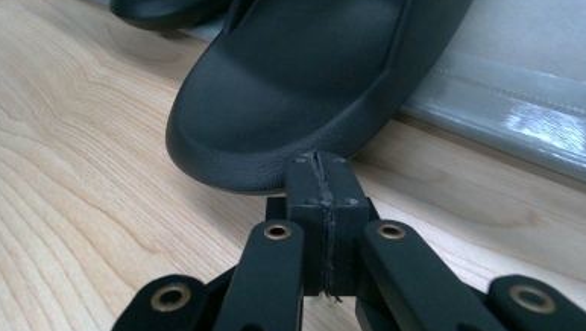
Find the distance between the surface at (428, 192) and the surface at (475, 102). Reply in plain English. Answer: Around 47 mm, point to point.
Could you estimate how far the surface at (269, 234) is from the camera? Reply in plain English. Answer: I'd say 71 mm.
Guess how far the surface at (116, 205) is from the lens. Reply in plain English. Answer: It's roughly 163 mm from the lens.
